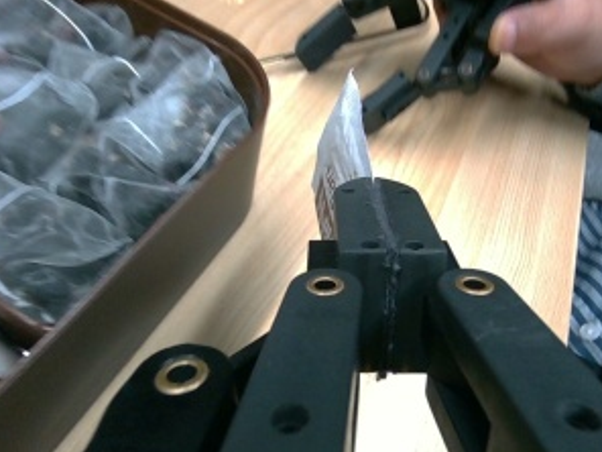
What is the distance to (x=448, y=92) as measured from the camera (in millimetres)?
303

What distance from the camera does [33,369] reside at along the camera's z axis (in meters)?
0.11

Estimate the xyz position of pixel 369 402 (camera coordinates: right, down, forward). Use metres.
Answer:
(0.027, 0.070, 0.174)

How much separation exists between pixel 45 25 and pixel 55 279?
0.11 metres

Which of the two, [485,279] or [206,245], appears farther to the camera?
[206,245]

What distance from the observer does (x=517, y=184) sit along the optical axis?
26.5 cm

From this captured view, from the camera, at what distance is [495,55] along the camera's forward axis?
23.9cm

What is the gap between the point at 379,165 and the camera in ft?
0.82

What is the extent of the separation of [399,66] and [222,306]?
21.7 centimetres

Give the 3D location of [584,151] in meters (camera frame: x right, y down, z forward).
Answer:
(0.202, -0.053, 0.296)

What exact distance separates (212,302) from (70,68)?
102 mm

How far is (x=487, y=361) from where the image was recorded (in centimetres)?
5.8

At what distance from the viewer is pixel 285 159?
24.0 centimetres

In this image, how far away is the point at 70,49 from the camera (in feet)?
0.56

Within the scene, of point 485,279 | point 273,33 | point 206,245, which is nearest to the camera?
point 485,279

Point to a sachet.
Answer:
[344,149]

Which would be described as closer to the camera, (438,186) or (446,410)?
(446,410)

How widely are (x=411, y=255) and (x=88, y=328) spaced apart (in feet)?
0.29
